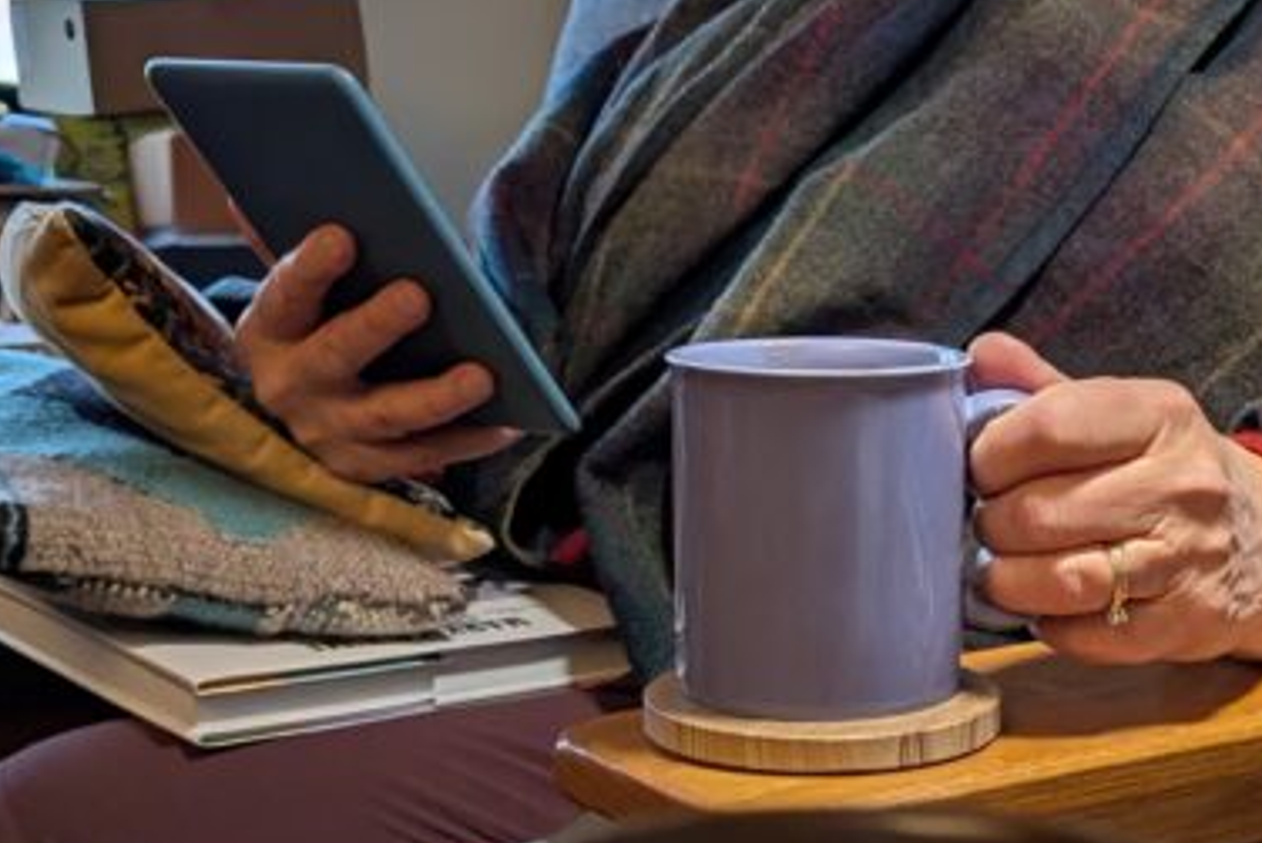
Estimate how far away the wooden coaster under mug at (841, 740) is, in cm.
73.7
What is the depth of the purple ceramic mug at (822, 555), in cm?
74.2
